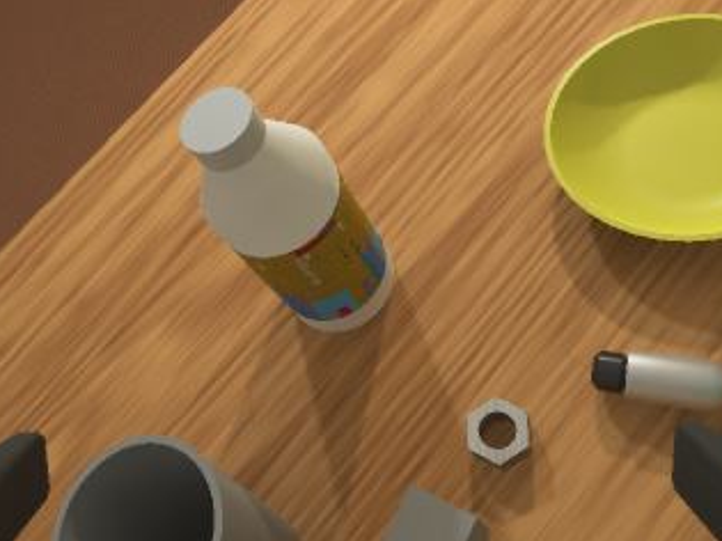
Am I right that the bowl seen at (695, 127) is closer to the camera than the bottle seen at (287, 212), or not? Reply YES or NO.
NO.
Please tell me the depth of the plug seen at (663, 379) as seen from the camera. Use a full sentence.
From the viewpoint of this photo, the plug seen at (663, 379) is 31.7 centimetres away.
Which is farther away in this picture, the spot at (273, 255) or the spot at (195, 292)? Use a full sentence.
Checking the spot at (273, 255) against the spot at (195, 292), the farther from the camera turns out to be the spot at (195, 292).
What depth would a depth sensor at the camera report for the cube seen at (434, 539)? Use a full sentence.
Measured from the camera, the cube seen at (434, 539) is 30.9 centimetres away.
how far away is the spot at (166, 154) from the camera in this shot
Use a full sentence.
From the look of it, the spot at (166, 154) is 49.1 centimetres from the camera.
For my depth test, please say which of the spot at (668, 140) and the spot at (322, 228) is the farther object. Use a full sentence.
Of the spot at (668, 140) and the spot at (322, 228), the camera is farther from the spot at (668, 140).
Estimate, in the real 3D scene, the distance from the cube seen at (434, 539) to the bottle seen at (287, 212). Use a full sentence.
The distance of the cube seen at (434, 539) from the bottle seen at (287, 212) is about 14.1 centimetres.
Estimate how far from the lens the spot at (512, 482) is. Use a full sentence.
Measured from the camera, the spot at (512, 482) is 33.8 centimetres away.
